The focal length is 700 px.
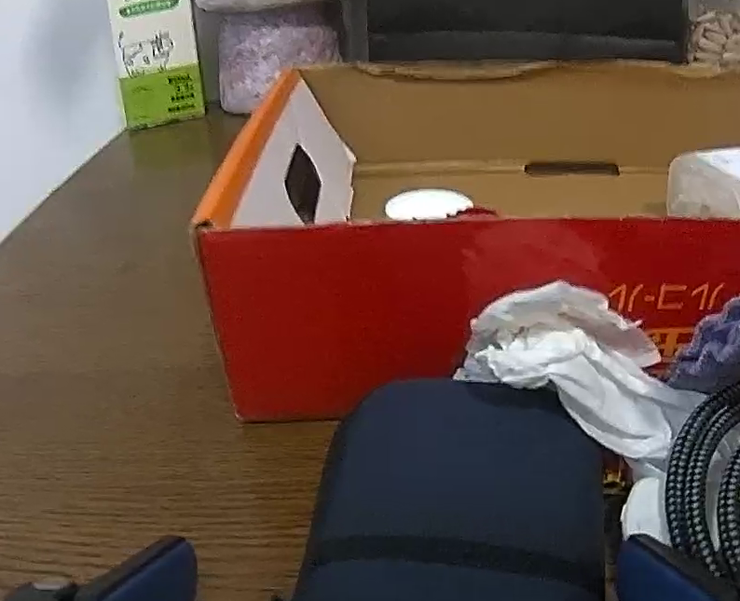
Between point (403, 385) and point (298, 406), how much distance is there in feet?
0.142

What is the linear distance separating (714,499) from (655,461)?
0.020 m

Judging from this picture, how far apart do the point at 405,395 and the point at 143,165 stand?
37.8 centimetres

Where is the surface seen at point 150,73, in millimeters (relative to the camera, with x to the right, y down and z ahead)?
(-194, -203, 573)

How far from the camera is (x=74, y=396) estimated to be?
25.5 cm

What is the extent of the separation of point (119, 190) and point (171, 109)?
0.168m

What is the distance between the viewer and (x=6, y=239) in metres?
0.403

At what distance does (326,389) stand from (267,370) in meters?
0.020

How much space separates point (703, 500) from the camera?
157 millimetres

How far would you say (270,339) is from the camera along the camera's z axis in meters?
0.210

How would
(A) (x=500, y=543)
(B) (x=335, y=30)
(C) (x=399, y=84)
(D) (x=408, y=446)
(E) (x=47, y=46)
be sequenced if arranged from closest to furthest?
(A) (x=500, y=543)
(D) (x=408, y=446)
(C) (x=399, y=84)
(B) (x=335, y=30)
(E) (x=47, y=46)

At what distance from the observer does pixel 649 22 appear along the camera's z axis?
507mm

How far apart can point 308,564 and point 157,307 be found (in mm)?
189

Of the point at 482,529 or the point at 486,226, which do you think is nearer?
the point at 482,529

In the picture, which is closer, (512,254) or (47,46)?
(512,254)

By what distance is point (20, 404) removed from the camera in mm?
253

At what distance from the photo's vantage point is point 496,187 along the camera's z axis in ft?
1.291

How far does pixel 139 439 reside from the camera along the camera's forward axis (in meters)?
0.230

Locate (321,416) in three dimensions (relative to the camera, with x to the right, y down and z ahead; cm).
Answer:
(-1.6, 3.8, 22.7)

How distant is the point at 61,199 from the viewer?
0.453 m

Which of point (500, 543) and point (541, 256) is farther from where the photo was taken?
point (541, 256)

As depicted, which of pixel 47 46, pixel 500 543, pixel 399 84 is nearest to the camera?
pixel 500 543

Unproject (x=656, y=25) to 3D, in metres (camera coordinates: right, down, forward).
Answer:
(0.230, -0.231, 0.507)
